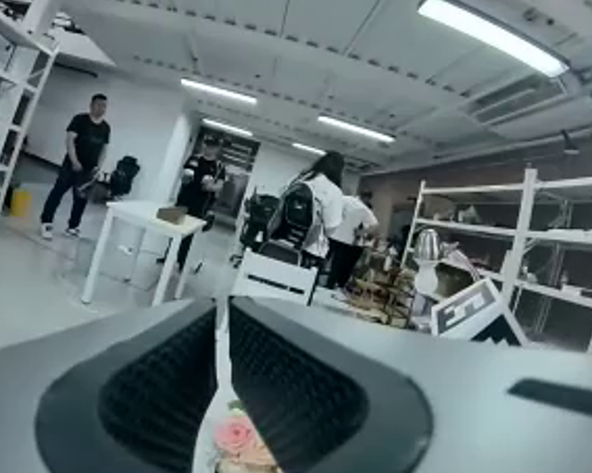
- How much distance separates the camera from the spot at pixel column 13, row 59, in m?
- approximately 2.02 m
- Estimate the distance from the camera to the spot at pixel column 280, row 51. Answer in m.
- approximately 3.13 m
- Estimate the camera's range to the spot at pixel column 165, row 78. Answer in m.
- approximately 4.41 m
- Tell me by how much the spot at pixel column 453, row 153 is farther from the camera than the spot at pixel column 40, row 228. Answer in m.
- approximately 1.86 m
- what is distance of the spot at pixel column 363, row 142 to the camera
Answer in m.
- approximately 4.78 m
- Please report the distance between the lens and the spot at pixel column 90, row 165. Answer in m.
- approximately 2.78 m
